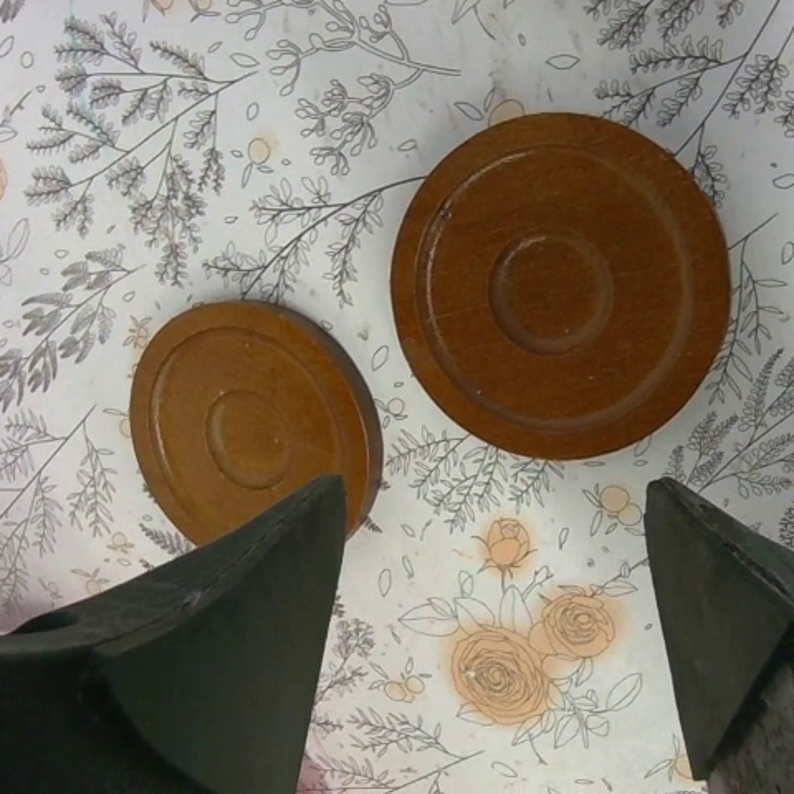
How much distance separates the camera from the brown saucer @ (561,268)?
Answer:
The distance between the lens and the brown saucer @ (561,268) is 22.6 centimetres.
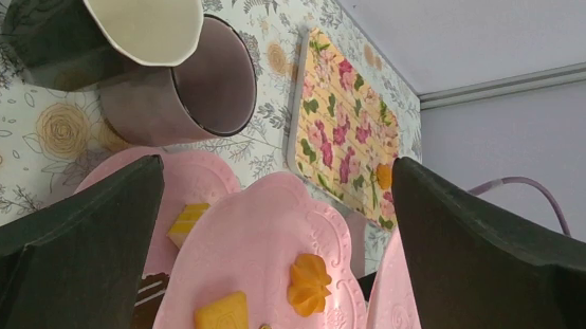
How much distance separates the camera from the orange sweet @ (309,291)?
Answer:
The distance between the lens and the orange sweet @ (309,291) is 31.2 centimetres.
